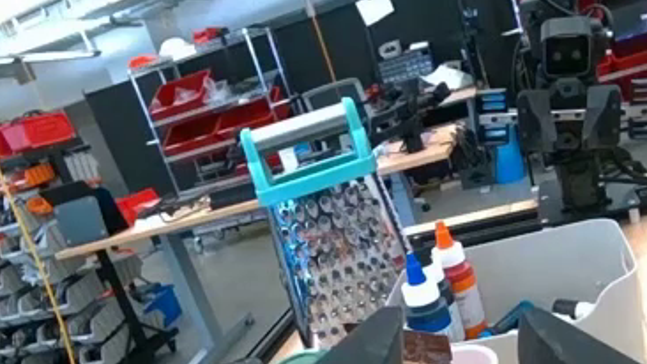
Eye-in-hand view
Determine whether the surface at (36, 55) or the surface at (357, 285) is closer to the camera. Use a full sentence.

The nearer to the camera, of the surface at (36, 55) and the surface at (357, 285), is the surface at (357, 285).

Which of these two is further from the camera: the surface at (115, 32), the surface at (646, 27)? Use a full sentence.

In this photo, of the surface at (115, 32) and the surface at (646, 27), the more distant one is the surface at (115, 32).

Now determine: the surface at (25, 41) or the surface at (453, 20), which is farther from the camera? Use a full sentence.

As for the surface at (25, 41) and the surface at (453, 20), the farther away is the surface at (25, 41).

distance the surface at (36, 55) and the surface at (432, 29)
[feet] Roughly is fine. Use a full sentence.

A string stretched from the surface at (36, 55) to the surface at (432, 29) would measure 11 ft.

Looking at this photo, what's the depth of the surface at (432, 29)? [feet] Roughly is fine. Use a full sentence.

The surface at (432, 29) has a depth from the camera of 15 ft.

